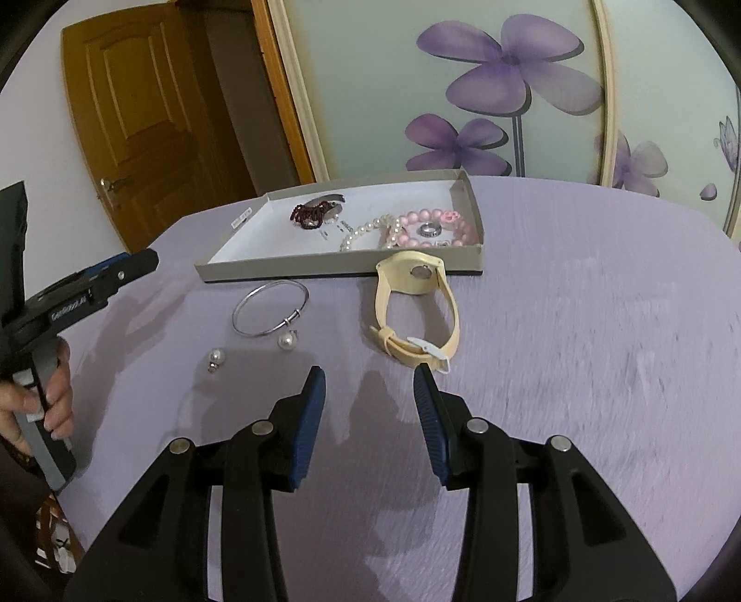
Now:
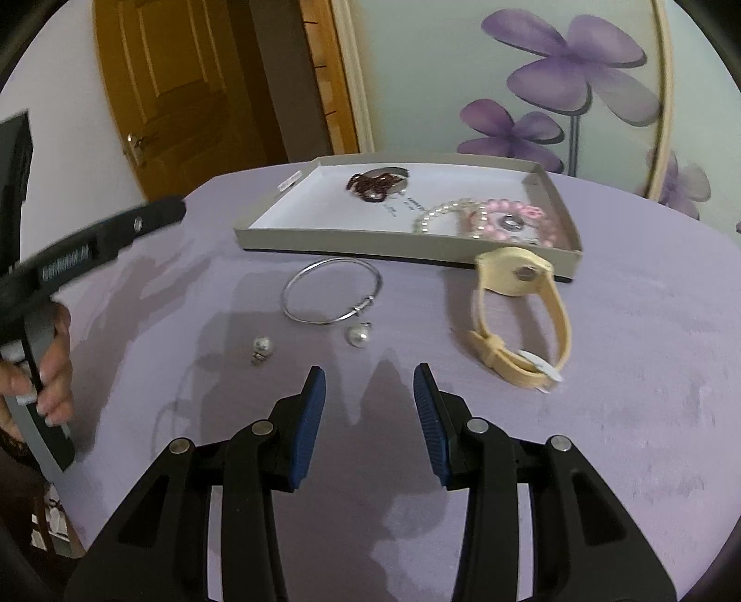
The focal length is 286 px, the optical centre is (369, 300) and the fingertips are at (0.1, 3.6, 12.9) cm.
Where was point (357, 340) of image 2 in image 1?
[284, 344]
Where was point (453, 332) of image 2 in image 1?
[362, 330]
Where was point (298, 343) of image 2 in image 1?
[242, 352]
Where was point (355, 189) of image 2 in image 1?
[296, 219]
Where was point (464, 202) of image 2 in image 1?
[385, 218]
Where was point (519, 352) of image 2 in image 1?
[408, 339]
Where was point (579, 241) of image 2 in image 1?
[483, 235]
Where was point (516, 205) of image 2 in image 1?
[435, 213]
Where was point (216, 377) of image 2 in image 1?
[184, 387]
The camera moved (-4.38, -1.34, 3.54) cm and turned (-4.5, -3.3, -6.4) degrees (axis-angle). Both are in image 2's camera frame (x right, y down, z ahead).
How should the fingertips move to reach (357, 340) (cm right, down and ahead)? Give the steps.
Same point in image 1: (284, 344)
Lens distortion: small
With the camera's turn undone = (284, 344) rotated by (4.5, 3.3, 6.4) degrees = (299, 312)
Shift in x = 299 - 357 = -58 px
Pixels from centre = 299 - 369 = -70 px
Depth = (focal length * move right - pixels from centre * move ahead) / shift = (286 * (-4.38) - (-70) * 3.54) / (-58) = (-1252.68 - (-247.8)) / (-58) = -1004.88 / (-58) = 17.3 cm
Right of the camera = (x - centre x) * depth / focal length = (357 - 369) * 17.3 / 286 = -0.7 cm
Down from the camera = (y - centre y) * depth / focal length = (340 - 300) * 17.3 / 286 = 2.4 cm
Offset = (right, down, depth) - fingertips = (-0.7, 2.4, 17.3) - (0.1, 3.6, 12.9) = (-0.8, -1.2, 4.4) cm
Is that point where the fingertips would close? no
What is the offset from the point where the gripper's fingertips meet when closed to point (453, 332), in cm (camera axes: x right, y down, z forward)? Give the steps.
Same point in image 1: (362, 330)
Lens distortion: small
With the camera's turn undone = (362, 330) rotated by (4.5, 3.3, 6.4) degrees = (376, 307)
Shift in x = 376 - 453 = -77 px
Pixels from centre = 376 - 369 = 7 px
Depth = (focal length * move right - pixels from centre * move ahead) / shift = (286 * (-4.38) - 7 * 3.54) / (-77) = (-1252.68 - 24.78) / (-77) = -1277.46 / (-77) = 16.6 cm
Right of the camera ≈ 5.0 cm
Down from the camera ≈ 1.9 cm
Offset = (right, down, depth) - fingertips = (5.0, 1.9, 16.6) - (0.1, 3.6, 12.9) = (4.9, -1.7, 3.7) cm
Is that point where the fingertips would close? no
